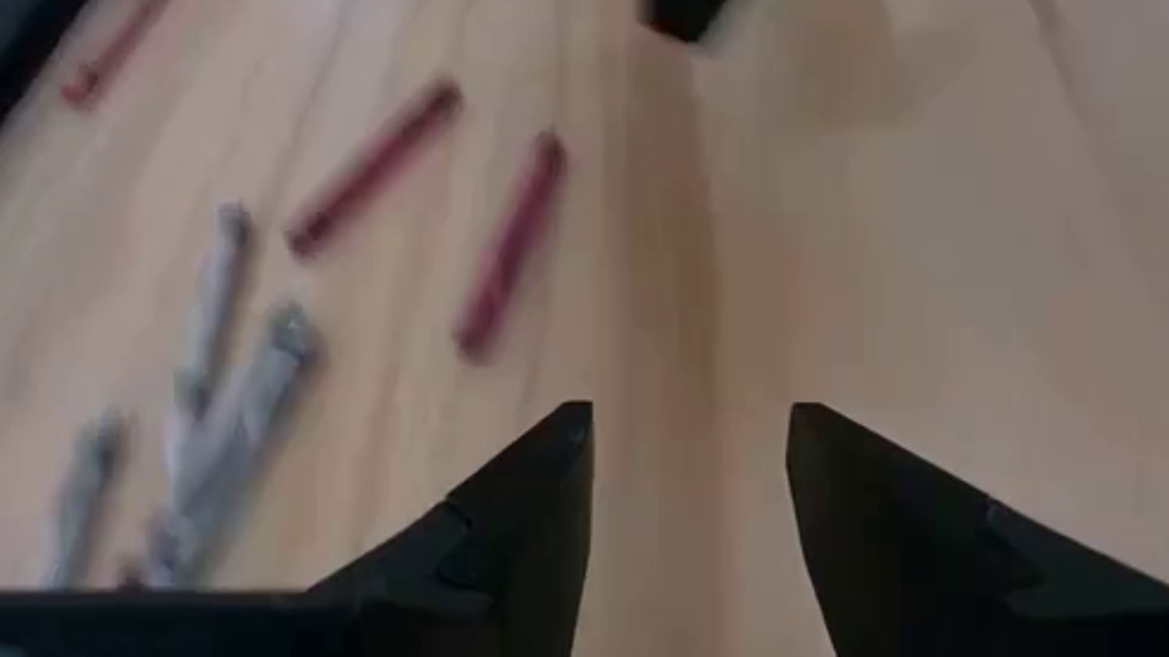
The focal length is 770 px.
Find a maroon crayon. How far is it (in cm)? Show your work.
Position in the image: (427, 115)
Opposite edges: (291, 251), (456, 86)
Apparent size = sqrt((456 - 291)^2 + (251 - 86)^2) = 233 px
True size: about 8.1 cm
Depth = focal length * true size / apparent size = 770 * 8.1 / 233 = 26.8 cm
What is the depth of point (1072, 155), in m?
0.22
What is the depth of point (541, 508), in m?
0.07
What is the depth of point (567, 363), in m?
0.21
